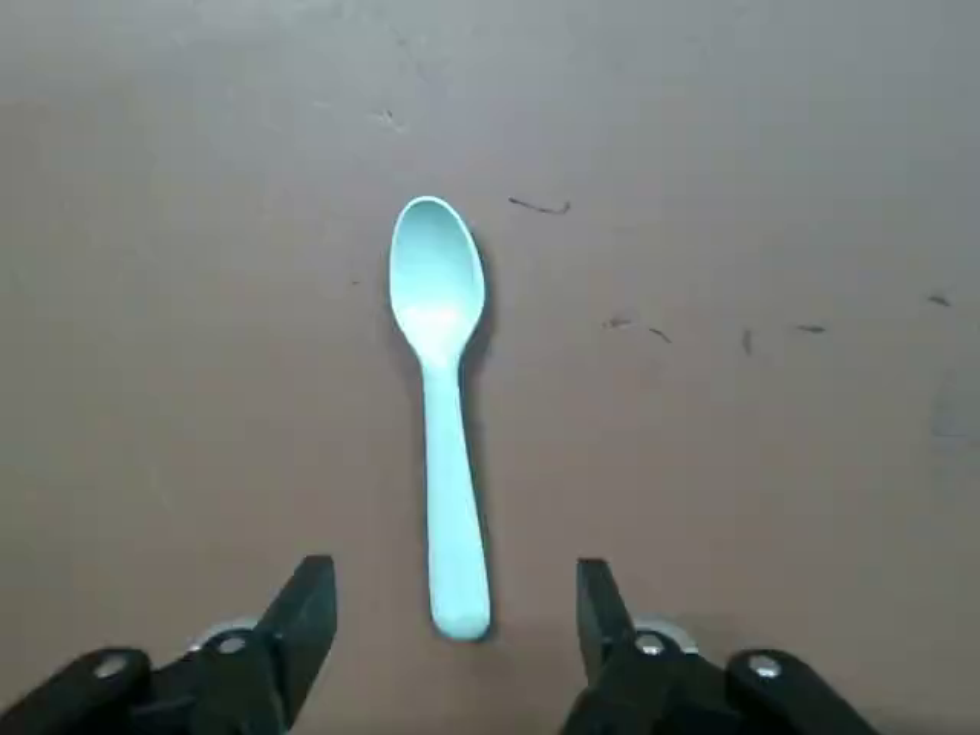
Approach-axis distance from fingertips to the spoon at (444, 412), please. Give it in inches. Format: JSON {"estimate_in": 2.3}
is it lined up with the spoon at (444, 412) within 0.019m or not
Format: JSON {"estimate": false}
